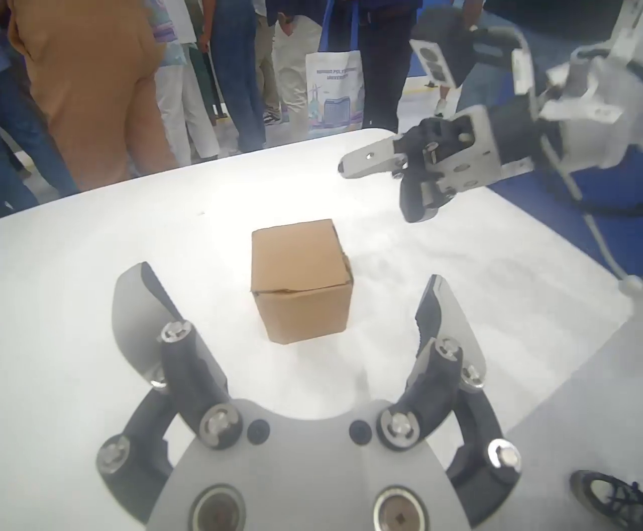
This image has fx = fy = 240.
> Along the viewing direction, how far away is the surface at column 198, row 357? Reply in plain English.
From the viewpoint of this photo, the surface at column 198, row 357 is 7 centimetres away.
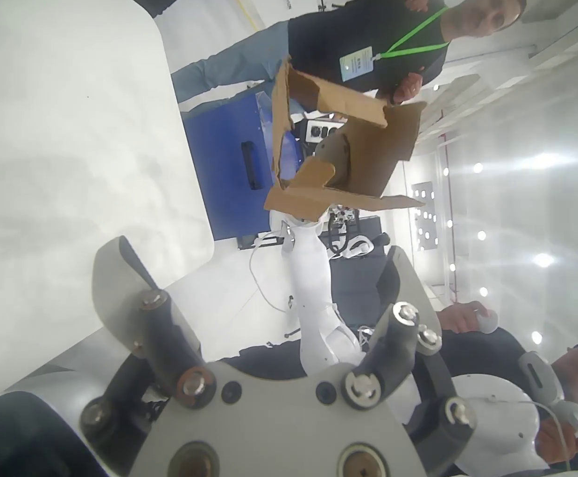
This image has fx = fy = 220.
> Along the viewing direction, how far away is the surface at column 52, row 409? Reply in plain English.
From the viewpoint of this photo, the surface at column 52, row 409 is 43 centimetres away.
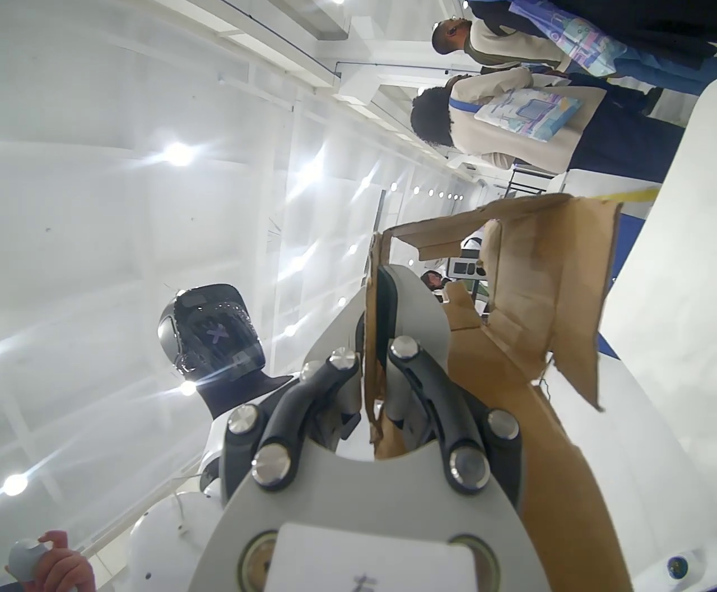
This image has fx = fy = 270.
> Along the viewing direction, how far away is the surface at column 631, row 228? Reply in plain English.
From the viewpoint of this photo, the surface at column 631, row 228 is 113 centimetres away.
